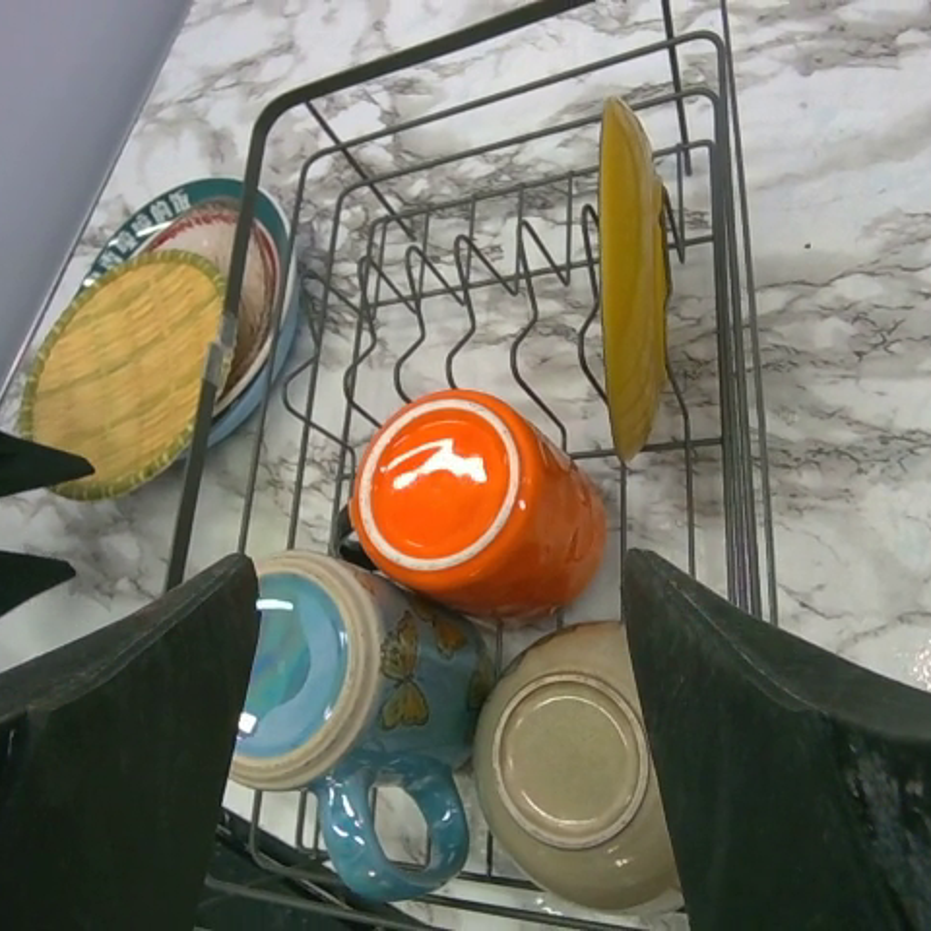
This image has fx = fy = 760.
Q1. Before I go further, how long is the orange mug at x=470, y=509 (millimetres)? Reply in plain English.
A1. 115 millimetres end to end.

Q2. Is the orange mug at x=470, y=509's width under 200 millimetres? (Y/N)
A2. Y

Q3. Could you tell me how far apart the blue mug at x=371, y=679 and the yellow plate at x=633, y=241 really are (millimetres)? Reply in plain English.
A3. About 175 millimetres, straight-line.

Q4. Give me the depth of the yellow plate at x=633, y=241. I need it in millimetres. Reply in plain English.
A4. I'd estimate 266 millimetres.

